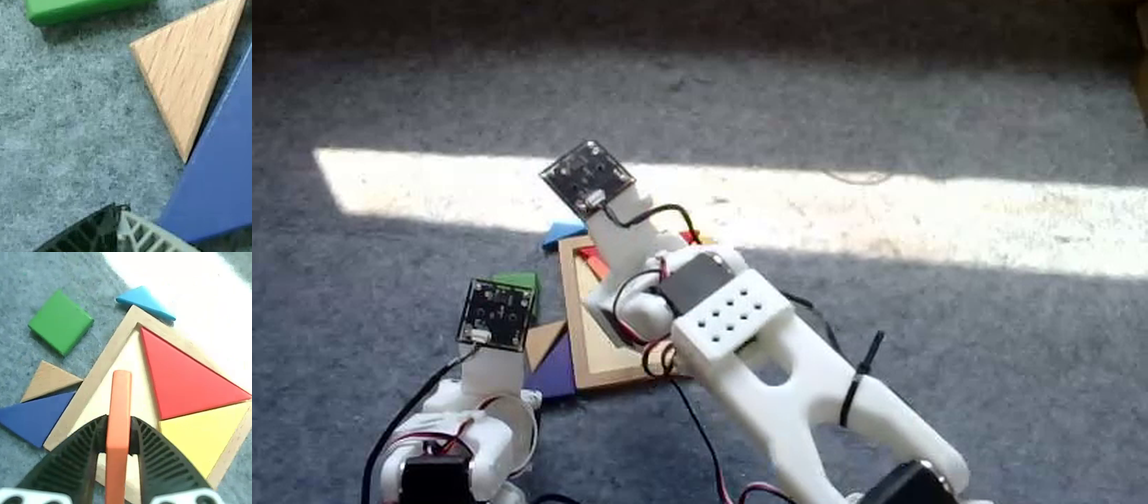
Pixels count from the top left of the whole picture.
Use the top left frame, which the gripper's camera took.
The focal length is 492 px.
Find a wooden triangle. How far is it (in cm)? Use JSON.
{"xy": [192, 65], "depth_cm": 12.4}
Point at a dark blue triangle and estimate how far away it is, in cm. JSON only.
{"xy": [250, 159], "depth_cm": 12.0}
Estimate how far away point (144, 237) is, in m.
0.109
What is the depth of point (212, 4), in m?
0.125
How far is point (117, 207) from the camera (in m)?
0.127
